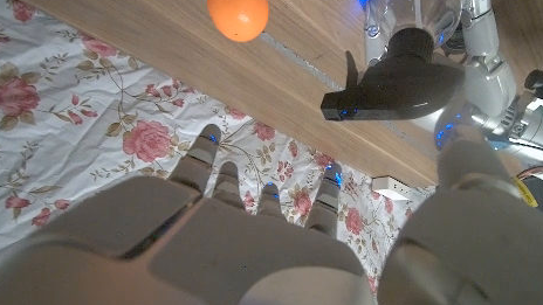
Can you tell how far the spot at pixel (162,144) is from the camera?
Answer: 56.6 centimetres
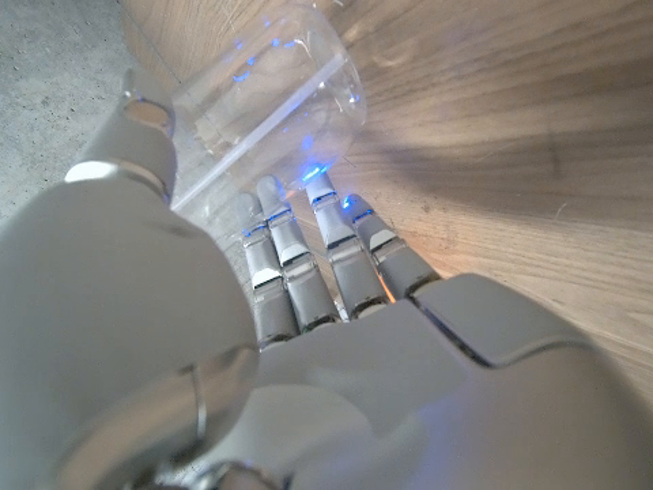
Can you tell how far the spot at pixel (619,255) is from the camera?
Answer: 14.0 centimetres
